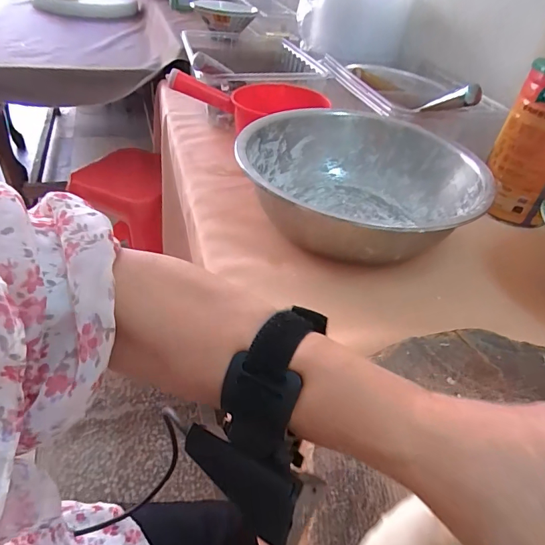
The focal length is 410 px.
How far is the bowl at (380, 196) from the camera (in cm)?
58.6
